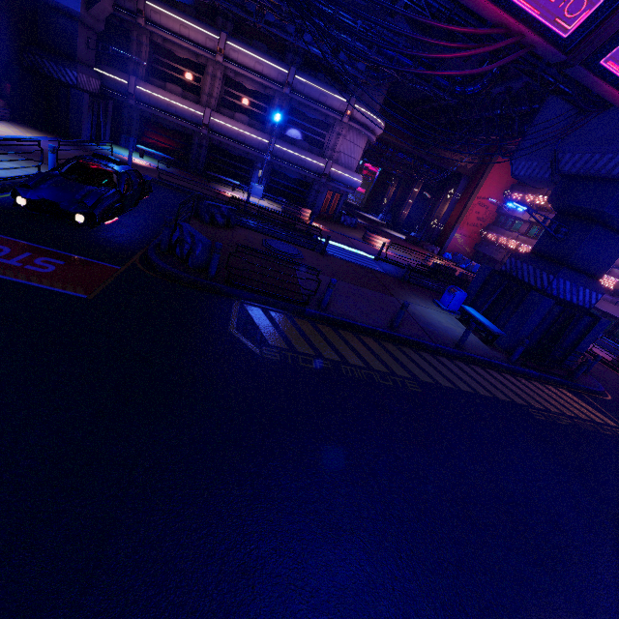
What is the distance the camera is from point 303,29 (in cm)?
1950

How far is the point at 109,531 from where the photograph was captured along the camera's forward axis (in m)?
3.28

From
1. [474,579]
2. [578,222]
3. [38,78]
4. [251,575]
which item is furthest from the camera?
[38,78]

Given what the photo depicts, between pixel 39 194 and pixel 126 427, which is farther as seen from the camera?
pixel 39 194

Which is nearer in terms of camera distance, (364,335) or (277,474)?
(277,474)

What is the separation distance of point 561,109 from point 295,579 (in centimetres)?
2129

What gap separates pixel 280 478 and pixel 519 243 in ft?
118

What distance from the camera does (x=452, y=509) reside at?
5.17 m

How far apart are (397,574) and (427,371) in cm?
609

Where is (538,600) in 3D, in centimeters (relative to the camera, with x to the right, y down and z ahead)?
(320, 407, 433)

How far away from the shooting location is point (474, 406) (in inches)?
335

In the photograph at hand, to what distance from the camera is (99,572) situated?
298 centimetres

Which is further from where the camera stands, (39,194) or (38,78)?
(38,78)

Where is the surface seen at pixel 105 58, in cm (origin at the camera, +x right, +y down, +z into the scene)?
(-1397, -1722, 2123)

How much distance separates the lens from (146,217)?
12.3 meters

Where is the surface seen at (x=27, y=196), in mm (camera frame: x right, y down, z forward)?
(-7174, -2867, 7875)

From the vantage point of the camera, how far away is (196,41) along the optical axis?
2091 centimetres

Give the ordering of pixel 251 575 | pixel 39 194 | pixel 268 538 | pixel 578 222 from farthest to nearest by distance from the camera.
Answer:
pixel 578 222, pixel 39 194, pixel 268 538, pixel 251 575

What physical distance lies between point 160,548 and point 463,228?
41.0 meters

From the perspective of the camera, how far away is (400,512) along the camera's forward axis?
4766 millimetres

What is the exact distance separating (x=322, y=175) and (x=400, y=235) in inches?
826

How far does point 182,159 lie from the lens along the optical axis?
81.6 feet

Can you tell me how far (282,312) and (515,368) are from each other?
9.40m
